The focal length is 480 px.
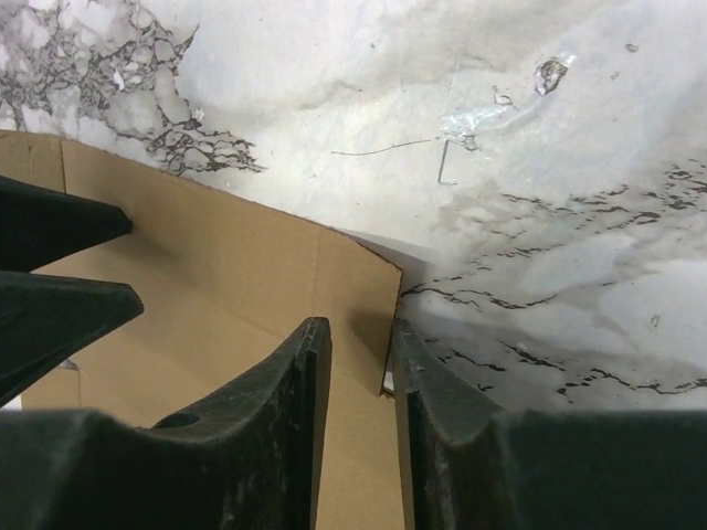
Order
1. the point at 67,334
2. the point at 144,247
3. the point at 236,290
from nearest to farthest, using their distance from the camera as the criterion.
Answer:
the point at 67,334 → the point at 236,290 → the point at 144,247

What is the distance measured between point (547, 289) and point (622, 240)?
0.073 ft

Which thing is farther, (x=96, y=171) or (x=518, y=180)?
(x=96, y=171)

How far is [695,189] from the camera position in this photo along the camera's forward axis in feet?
0.330

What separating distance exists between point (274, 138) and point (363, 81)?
41 millimetres

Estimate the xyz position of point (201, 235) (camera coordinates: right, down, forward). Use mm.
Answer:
(-63, -12, 203)

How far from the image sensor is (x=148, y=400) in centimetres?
26.1

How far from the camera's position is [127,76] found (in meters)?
0.210

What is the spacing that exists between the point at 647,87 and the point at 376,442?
0.449 feet

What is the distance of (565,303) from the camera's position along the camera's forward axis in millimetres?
122

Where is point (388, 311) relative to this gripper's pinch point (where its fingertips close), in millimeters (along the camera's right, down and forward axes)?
(9, -5, 6)

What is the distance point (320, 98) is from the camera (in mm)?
154

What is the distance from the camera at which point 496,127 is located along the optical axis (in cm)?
12.3

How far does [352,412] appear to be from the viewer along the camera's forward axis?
175 millimetres

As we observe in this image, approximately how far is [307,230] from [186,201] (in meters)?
0.066

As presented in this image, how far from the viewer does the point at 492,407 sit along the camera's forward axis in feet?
0.254

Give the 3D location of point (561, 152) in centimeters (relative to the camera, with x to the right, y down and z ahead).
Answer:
(5.1, -2.8, 11.5)

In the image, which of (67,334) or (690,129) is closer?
(690,129)

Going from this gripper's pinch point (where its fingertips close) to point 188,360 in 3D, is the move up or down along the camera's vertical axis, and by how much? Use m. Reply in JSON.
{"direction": "down", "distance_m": 0.025}

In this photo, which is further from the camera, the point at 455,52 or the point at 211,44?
the point at 211,44

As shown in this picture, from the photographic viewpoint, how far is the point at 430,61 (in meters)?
0.130

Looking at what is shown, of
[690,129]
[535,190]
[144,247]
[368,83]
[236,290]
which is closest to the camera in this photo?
[690,129]

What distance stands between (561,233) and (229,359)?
15.0cm

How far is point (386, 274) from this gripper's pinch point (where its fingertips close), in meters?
0.019

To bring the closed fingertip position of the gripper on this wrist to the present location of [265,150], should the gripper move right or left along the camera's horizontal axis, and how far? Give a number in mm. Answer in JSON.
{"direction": "left", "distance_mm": 33}

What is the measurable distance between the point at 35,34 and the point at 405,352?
0.845 ft

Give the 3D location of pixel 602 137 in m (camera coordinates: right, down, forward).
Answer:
(0.058, -0.030, 0.109)
